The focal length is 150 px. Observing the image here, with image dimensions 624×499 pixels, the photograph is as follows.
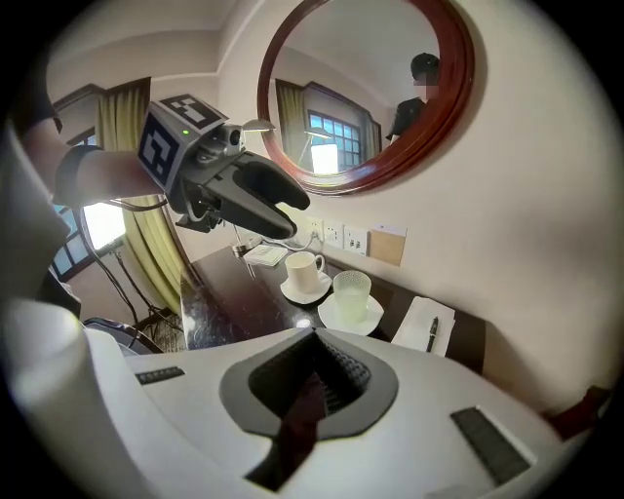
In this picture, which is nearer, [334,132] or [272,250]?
[334,132]

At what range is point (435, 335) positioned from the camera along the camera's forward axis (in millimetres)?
239

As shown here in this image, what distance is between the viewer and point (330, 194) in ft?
1.461

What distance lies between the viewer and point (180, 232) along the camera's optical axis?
0.973 m

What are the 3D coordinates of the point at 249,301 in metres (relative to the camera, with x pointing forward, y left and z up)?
(0.412, 0.196, -0.150)

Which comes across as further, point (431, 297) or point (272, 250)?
point (272, 250)

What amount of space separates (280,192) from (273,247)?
503 mm

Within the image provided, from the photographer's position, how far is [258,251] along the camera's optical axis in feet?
2.144

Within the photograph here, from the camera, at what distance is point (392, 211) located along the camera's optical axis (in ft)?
1.137

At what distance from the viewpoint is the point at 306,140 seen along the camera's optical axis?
43.0 cm

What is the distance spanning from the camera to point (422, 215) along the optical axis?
0.294m

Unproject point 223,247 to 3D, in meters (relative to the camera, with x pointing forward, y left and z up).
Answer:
(1.278, 0.862, 0.051)

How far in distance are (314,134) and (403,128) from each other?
0.277 meters

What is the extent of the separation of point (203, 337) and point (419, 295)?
0.615 meters

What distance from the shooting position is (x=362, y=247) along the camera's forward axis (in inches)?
17.99

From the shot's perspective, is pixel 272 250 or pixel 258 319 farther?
pixel 272 250

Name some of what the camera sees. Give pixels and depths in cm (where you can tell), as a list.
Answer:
- ribbed glass (351, 293)
- dark table (229, 292): 45.1 cm
- pen (432, 333): 24.3 cm
- white handled cup (302, 269): 36.9 cm

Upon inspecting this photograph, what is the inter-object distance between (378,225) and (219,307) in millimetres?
536
